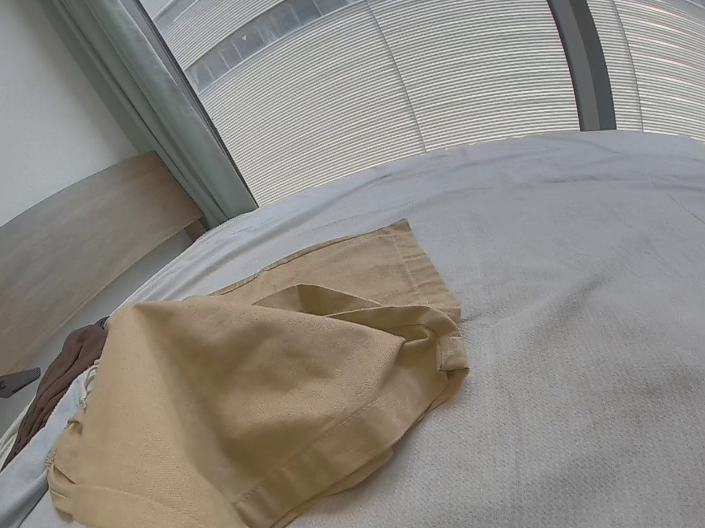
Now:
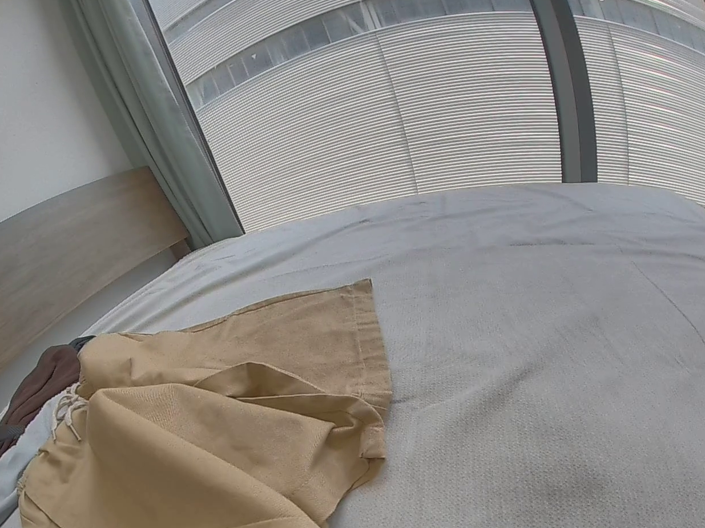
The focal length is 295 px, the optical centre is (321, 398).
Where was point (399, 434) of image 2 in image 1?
[476, 349]
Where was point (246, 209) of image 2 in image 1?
[257, 187]
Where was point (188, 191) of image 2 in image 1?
[198, 170]
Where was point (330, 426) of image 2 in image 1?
[400, 340]
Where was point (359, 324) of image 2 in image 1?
[405, 258]
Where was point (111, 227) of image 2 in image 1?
[123, 214]
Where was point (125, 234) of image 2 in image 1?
[139, 219]
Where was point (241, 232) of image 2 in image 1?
[255, 207]
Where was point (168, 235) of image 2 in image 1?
[182, 216]
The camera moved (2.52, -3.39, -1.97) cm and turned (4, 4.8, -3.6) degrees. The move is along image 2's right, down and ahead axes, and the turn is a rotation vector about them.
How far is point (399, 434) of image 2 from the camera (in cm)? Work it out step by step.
In image 1: (476, 349)
Lens distortion: too large to triangulate
Depth ~ 17.8 cm
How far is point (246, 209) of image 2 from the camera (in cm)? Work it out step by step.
In image 1: (257, 187)
Lens distortion: too large to triangulate
Depth ~ 113.4 cm
